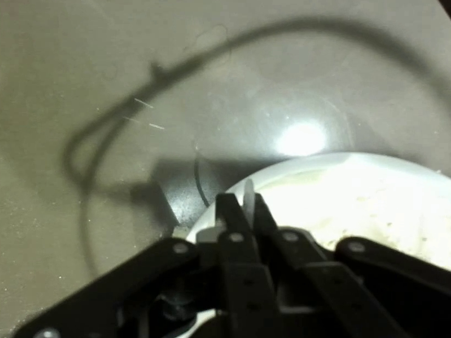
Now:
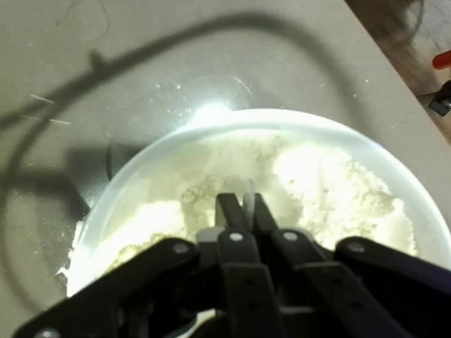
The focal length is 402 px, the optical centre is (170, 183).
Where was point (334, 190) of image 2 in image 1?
[433, 240]
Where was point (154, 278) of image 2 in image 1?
on the gripper
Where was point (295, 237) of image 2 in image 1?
on the gripper
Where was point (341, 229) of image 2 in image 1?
hidden
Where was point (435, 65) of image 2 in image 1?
out of view
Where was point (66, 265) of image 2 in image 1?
hidden
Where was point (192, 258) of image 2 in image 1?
on the gripper
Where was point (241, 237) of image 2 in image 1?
on the gripper
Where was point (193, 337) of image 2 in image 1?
on the gripper
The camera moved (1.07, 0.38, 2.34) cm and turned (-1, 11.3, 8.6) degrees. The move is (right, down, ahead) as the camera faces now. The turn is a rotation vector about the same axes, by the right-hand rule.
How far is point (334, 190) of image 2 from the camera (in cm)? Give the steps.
In image 1: (433, 240)
Lens distortion: small
Without the rotation = (433, 240) rotated by (1, -11.3, -8.6) degrees = (336, 197)
Shift in y = 197 - 190 = 7 px, too small to triangulate
Depth ≈ 18.5 cm
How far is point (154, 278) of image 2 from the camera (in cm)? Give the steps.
In image 1: it moves with the camera, so can't triangulate
Depth ≈ 10.6 cm
